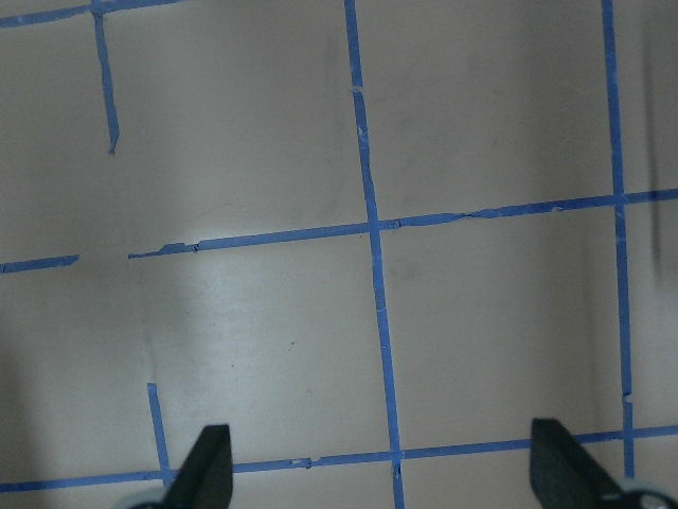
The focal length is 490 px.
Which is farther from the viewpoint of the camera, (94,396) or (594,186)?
(94,396)

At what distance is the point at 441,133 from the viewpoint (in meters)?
0.475

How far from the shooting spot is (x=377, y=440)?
0.514m

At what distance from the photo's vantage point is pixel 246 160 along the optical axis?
486mm

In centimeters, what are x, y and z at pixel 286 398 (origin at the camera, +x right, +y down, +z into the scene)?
(-5.7, 14.9, 51.3)

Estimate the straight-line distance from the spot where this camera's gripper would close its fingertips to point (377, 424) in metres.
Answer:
0.372

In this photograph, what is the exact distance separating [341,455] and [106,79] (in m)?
0.448

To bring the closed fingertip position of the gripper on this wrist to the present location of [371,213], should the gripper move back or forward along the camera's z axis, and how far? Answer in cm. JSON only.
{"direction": "forward", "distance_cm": 32.7}

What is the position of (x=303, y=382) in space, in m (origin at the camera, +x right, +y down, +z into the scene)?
(-0.039, 0.132, 0.510)

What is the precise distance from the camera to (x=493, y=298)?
0.491 metres

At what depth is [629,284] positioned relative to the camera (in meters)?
0.484

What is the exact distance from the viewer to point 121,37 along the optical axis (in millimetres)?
477

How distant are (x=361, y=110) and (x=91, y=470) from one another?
475 mm

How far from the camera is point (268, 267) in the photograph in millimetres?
497

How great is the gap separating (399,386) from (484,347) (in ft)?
0.311

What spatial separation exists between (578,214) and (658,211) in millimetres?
76

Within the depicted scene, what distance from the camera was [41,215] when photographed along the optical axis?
501 mm

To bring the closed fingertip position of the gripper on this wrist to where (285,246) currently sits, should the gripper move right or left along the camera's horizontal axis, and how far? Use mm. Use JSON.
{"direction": "left", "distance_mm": 68}

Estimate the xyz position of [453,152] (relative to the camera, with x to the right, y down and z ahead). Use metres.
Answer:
(0.109, -0.099, 0.477)

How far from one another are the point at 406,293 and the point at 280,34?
0.279 m

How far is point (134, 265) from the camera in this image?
503 mm

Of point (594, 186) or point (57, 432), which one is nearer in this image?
point (594, 186)

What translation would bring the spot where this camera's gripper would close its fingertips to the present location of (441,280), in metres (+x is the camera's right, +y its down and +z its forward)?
(0.088, -0.032, 0.331)

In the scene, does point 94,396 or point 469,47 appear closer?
point 469,47

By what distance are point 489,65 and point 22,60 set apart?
1.495 ft
